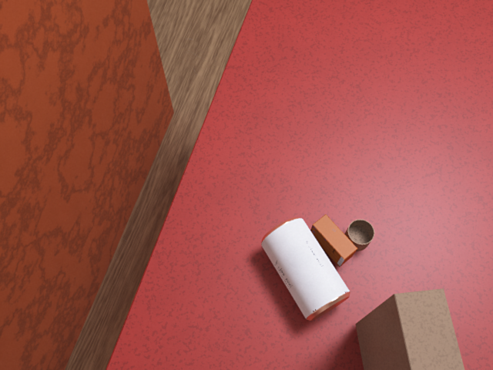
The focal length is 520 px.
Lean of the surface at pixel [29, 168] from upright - 0°
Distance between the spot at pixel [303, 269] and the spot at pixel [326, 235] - 6.7 centimeters
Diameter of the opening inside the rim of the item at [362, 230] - 3.4 centimeters
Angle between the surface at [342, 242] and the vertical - 90°
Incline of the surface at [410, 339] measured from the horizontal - 0°
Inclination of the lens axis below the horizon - 67°
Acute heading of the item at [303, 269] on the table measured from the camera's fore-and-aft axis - 30°
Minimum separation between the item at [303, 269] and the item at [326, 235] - 0.7 centimeters
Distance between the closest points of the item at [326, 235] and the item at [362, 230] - 0.5 centimeters
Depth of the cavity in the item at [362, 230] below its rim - 2.6 centimeters
